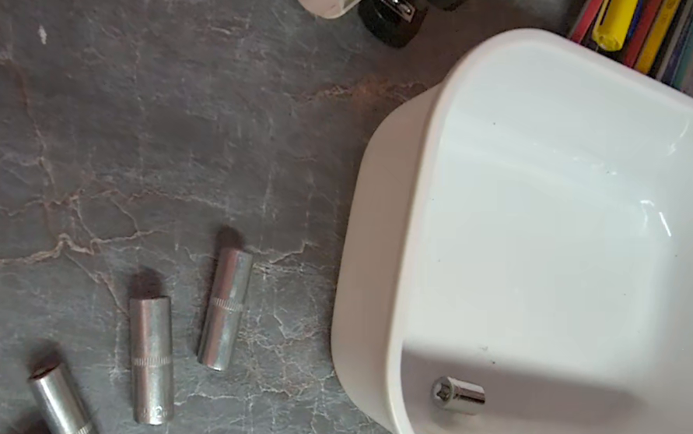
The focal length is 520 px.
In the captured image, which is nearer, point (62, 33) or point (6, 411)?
point (6, 411)

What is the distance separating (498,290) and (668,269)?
0.129m

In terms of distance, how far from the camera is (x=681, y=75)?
31.9 cm

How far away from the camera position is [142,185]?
0.207 metres

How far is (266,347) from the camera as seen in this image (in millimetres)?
233

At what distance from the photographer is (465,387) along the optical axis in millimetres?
285

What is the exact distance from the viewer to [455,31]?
0.293 metres

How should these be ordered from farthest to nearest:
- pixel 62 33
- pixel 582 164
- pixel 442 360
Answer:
pixel 582 164
pixel 442 360
pixel 62 33

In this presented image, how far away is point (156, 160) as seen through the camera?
211 millimetres

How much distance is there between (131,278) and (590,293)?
0.262 m

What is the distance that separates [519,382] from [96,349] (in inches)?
8.95

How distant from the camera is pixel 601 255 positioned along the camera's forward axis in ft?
1.121

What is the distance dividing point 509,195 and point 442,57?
0.248 ft

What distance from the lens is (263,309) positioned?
23.3cm

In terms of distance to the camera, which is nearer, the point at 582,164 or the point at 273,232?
the point at 273,232

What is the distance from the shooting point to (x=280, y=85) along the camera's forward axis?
0.795 ft

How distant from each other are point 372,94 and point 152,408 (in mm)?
168

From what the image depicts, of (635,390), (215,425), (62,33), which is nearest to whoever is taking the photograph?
(62,33)

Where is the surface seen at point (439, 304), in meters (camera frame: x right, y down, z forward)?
(0.044, 0.043, 0.280)

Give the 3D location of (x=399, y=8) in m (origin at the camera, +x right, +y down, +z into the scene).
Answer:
(0.019, -0.085, 0.264)

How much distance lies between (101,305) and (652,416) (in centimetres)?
32.7

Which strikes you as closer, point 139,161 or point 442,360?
point 139,161

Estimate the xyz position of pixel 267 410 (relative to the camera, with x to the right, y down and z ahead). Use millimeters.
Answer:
(-37, 84, 232)
